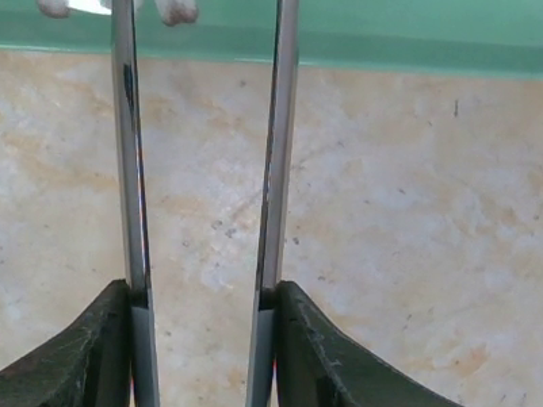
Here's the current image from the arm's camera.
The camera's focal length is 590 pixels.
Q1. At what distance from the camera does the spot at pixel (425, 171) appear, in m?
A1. 0.253m

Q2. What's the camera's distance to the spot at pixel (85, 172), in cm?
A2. 22.5cm

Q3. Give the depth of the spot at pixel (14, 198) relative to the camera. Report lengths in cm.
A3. 22.2cm

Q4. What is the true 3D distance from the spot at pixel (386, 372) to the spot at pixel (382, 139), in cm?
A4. 16.4cm

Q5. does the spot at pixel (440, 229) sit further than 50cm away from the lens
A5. no

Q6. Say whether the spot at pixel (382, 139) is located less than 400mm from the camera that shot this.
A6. yes

